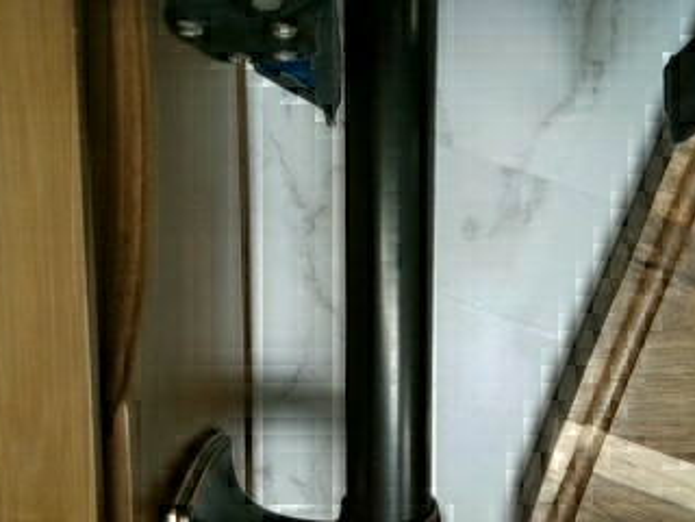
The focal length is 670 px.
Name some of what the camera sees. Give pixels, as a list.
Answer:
- bar (389,262)

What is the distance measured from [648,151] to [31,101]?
0.620 feet

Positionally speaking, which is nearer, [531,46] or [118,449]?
[118,449]

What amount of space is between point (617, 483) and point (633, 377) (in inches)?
1.45

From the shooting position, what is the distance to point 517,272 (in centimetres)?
23.1

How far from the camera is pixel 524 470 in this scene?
0.786 ft

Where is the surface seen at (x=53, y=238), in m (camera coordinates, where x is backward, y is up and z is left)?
(-0.112, 0.004, 0.048)

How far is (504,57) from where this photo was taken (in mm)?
223

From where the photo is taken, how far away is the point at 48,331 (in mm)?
115

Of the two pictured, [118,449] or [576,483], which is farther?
[576,483]

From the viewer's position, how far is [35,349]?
115 mm

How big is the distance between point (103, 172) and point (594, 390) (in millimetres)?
169

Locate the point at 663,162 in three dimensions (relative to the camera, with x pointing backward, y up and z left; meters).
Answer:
(-0.212, 0.032, -0.101)

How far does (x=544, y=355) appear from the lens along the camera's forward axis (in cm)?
23.4

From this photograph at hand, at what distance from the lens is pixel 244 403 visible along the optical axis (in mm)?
235

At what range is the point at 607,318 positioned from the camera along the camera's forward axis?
0.712 ft

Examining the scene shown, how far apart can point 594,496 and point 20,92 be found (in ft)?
0.680
